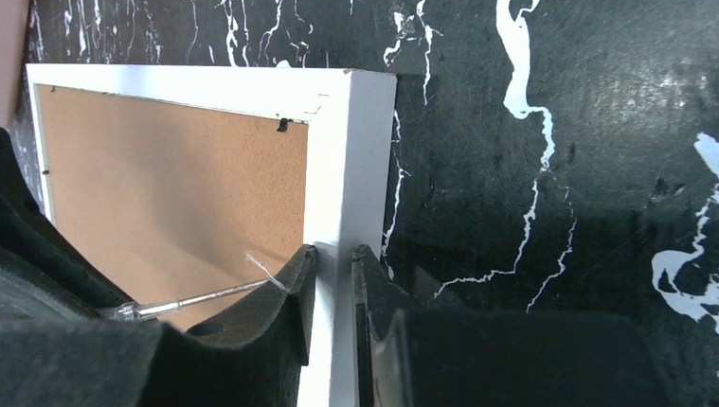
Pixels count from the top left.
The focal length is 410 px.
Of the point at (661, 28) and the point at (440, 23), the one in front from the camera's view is the point at (661, 28).
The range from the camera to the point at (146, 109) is twenty-six centimetres.
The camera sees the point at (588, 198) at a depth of eleven centimetres.
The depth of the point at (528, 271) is twelve centimetres.
